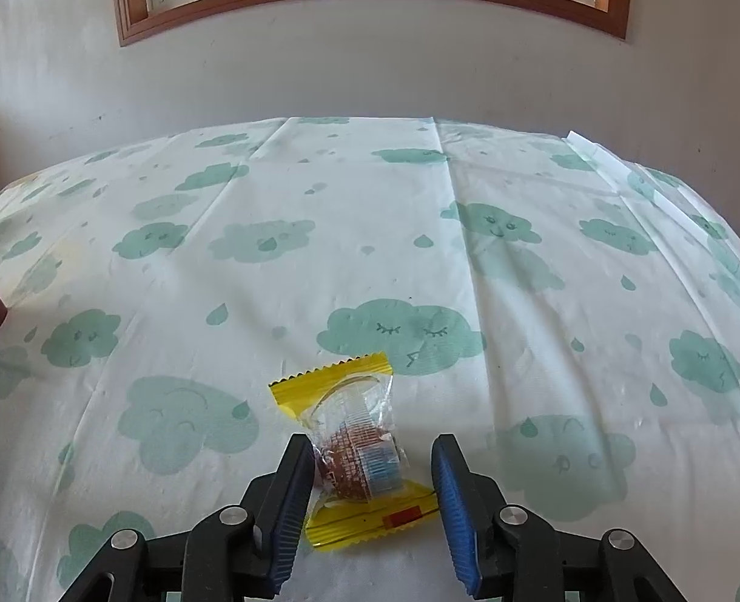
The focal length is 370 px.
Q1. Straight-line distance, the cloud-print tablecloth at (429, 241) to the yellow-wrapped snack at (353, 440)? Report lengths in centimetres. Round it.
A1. It comes to 14 cm.

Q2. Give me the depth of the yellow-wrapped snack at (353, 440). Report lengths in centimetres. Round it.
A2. It's 10 cm away.

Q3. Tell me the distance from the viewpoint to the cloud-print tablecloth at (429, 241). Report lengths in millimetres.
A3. The camera is 217 mm from the cloud-print tablecloth at (429, 241).

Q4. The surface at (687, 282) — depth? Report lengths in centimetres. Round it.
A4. Maybe 20 cm.

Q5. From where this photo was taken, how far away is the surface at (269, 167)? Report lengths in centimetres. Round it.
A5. Maybe 31 cm.

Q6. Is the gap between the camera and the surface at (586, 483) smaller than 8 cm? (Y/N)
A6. N

